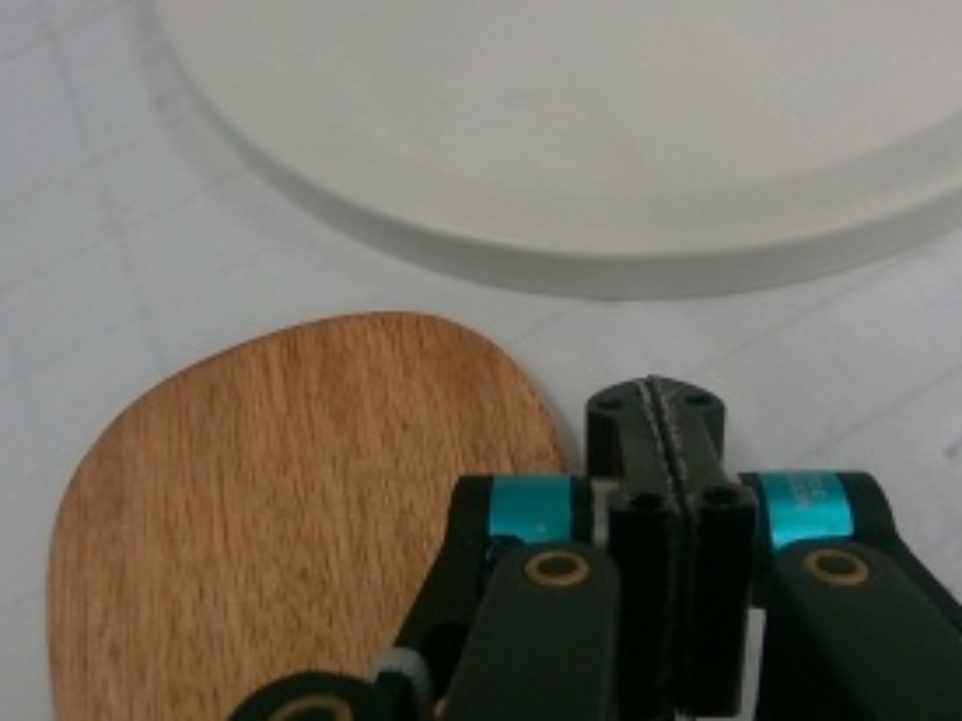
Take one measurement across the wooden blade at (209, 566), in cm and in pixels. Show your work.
Actual size ≈ 7.8 cm
Edge pixels: (53, 684), (499, 351)
Size in the image = sqrt((499 - 53)^2 + (684 - 351)^2) = 557 px
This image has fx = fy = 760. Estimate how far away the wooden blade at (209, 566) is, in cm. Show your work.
Distance = focal length * actual size / size in the image = 760 * 7.8 / 557 = 10.6 cm
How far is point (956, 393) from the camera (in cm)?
11.1
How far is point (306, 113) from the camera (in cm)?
12.8
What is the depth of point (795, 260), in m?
0.11
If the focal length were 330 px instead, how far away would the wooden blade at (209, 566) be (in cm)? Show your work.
Distance = focal length * actual size / size in the image = 330 * 7.8 / 557 = 4.6 cm
